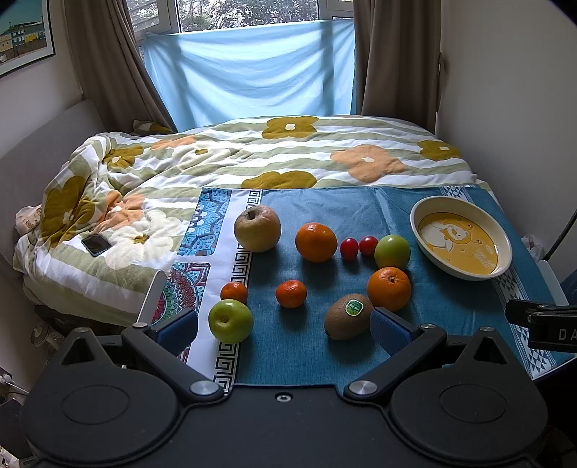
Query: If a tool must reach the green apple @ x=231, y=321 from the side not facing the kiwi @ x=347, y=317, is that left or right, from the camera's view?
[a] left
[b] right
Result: a
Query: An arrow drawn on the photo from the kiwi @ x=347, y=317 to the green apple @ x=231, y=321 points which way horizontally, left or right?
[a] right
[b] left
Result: b
